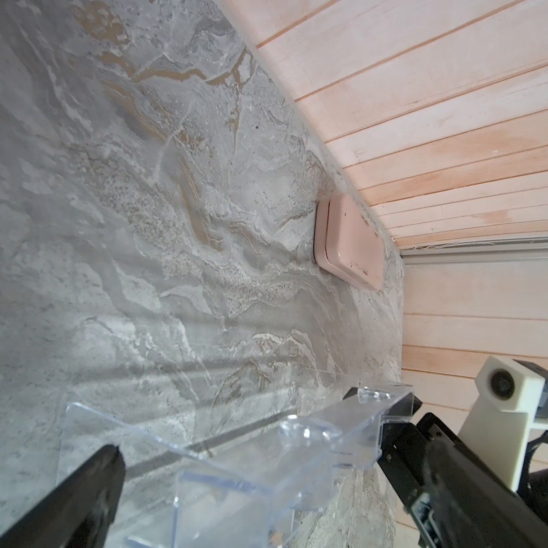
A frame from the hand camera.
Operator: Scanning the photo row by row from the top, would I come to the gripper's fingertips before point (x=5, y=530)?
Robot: yes
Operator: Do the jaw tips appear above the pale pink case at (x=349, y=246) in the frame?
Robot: no
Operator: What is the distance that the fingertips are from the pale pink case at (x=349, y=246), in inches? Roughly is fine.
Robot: 9
